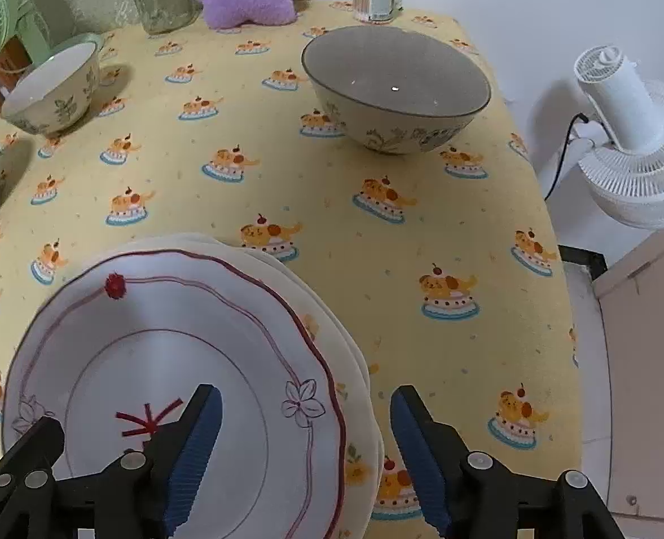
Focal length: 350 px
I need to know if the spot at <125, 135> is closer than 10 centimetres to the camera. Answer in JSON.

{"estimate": false}

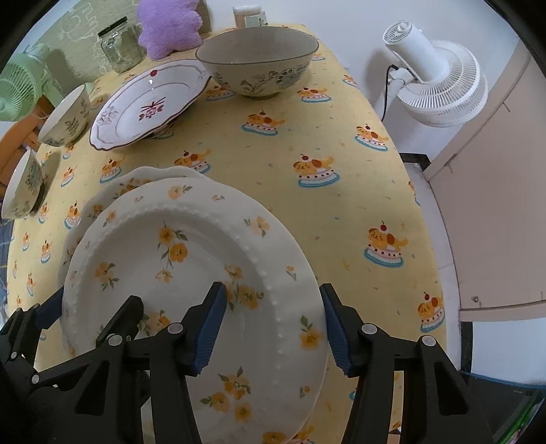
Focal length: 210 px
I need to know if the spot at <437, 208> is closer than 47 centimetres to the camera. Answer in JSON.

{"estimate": false}

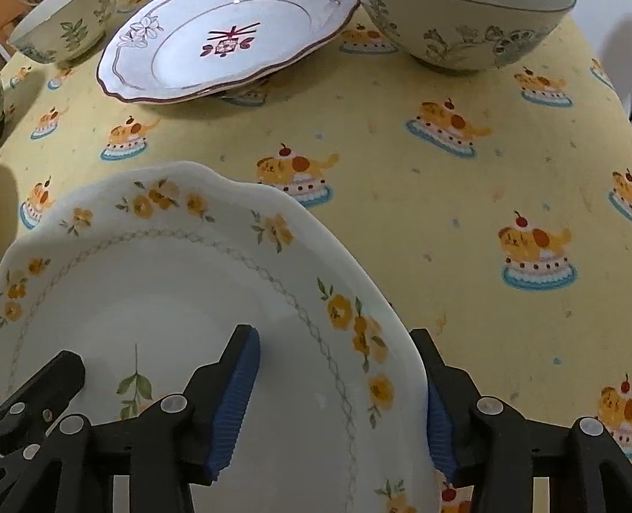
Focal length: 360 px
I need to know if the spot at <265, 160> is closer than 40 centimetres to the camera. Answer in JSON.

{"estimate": true}

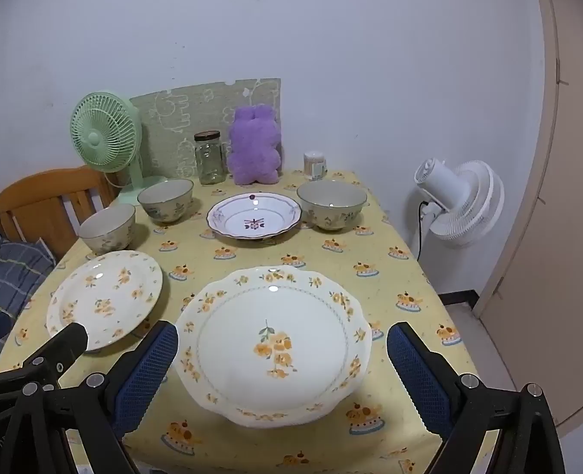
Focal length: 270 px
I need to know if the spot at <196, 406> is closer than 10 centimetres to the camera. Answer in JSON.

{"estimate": false}

